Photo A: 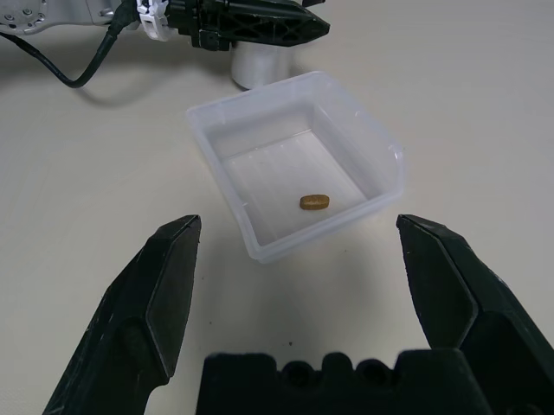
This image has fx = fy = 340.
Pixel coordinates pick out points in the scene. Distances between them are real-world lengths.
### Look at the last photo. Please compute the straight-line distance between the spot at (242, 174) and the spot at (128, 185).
about 0.081m

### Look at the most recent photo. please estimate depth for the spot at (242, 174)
about 0.245m

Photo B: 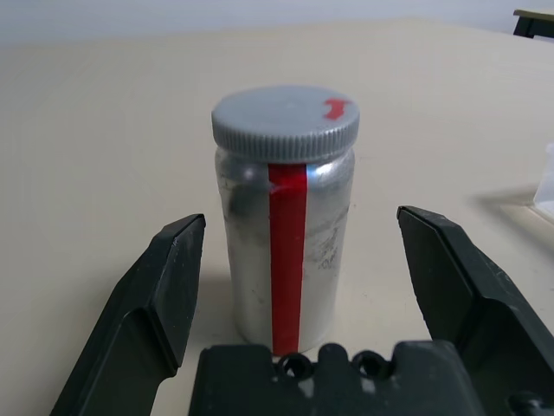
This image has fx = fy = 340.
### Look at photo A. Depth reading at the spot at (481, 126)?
about 0.261m

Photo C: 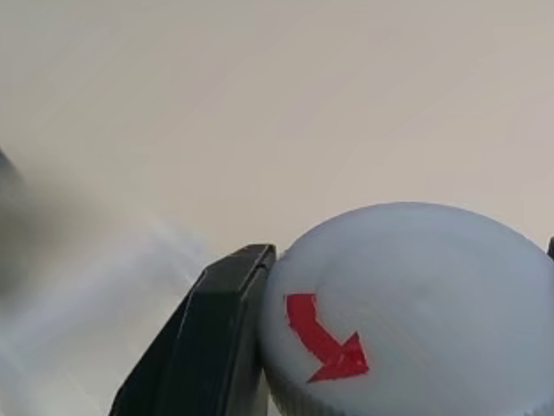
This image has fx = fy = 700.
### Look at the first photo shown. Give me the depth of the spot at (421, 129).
about 0.259m

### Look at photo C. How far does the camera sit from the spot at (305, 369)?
about 0.100m

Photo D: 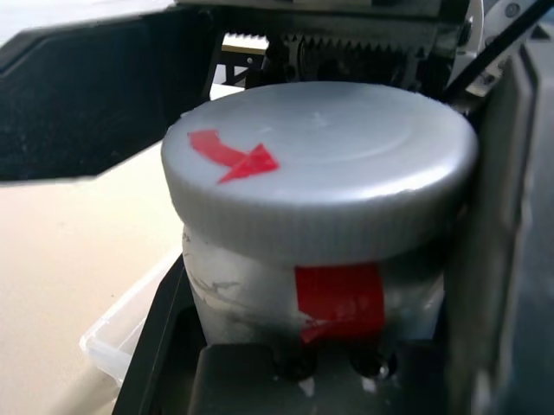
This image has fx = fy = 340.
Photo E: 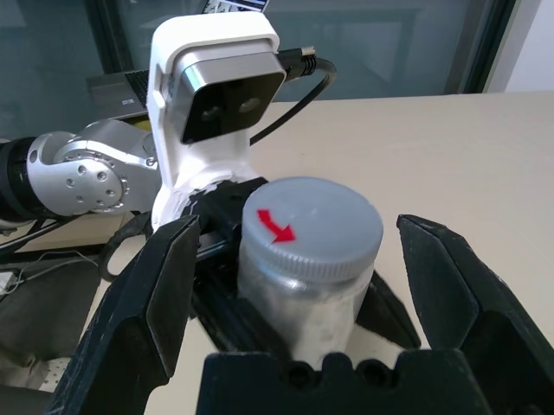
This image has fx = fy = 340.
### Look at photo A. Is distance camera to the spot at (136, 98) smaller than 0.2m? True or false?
false

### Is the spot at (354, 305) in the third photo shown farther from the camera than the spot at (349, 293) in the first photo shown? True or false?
false

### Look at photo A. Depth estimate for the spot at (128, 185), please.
about 0.243m

